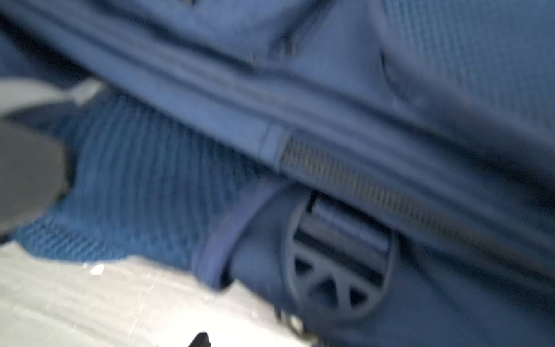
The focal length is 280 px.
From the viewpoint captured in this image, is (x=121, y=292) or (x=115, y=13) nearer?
(x=115, y=13)

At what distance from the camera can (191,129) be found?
87mm

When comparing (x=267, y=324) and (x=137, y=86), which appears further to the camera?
(x=267, y=324)

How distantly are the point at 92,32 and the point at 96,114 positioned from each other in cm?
2.3

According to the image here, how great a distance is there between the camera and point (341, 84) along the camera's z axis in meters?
0.075

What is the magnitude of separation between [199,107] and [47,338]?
0.164 m

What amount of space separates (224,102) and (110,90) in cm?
4.0

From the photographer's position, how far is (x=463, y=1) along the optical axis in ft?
0.236

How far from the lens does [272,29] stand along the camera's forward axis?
3.13 inches

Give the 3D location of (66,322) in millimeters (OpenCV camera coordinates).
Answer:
(-116, 77, 154)

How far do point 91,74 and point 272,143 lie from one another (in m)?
0.066

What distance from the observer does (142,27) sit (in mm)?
86

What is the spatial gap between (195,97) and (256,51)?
2.2 centimetres

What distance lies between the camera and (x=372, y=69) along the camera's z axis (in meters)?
0.075

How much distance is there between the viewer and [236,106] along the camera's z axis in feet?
0.262

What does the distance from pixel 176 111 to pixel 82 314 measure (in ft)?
0.447

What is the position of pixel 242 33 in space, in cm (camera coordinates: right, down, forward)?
(-1.0, -3.6, 7.9)

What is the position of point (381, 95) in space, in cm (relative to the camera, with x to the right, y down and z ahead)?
(2.8, -1.9, 7.4)

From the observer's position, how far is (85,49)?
8.9cm

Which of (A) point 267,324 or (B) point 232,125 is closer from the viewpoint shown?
(B) point 232,125

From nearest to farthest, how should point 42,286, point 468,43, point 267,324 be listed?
point 468,43 → point 267,324 → point 42,286

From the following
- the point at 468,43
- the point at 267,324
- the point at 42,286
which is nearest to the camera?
the point at 468,43

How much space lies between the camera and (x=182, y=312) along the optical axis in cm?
14.2
